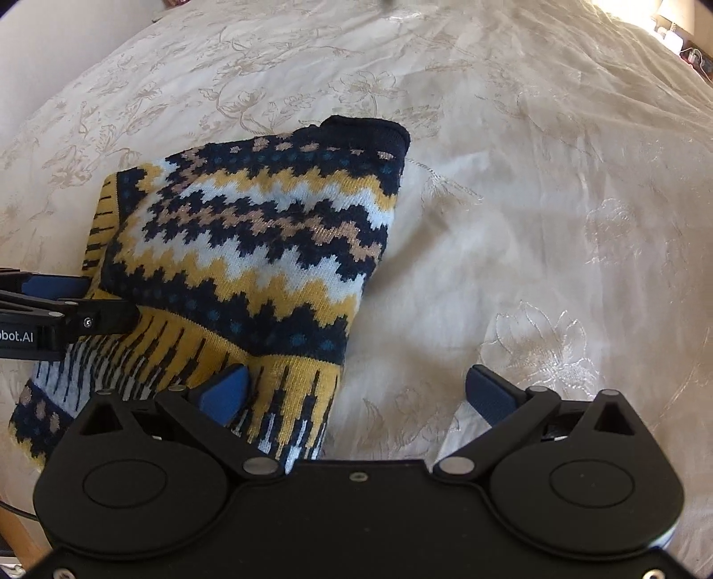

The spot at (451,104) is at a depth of 9.3 inches.
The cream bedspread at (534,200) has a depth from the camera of 7.4 inches.
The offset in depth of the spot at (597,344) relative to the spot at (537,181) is -2.0 inches.
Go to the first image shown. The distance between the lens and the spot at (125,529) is 1.3 inches.
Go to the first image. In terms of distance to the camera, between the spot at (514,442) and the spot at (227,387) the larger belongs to the spot at (227,387).
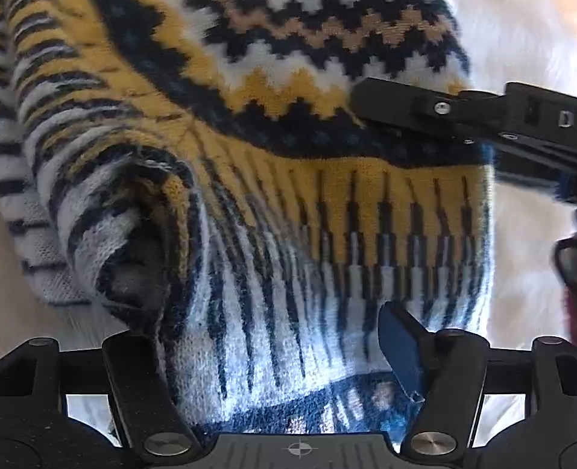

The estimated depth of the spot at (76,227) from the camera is 3.9 inches.
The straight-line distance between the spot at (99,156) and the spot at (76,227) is 0.7 inches.
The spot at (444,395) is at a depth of 3.0 inches.
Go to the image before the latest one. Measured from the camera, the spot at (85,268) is 7.5 inches away.
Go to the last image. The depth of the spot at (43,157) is 4.1 inches.
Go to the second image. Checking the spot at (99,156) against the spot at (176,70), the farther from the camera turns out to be the spot at (176,70).
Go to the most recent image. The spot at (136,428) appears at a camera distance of 2.6 inches.
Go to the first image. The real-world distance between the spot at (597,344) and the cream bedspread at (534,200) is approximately 3.9 inches.
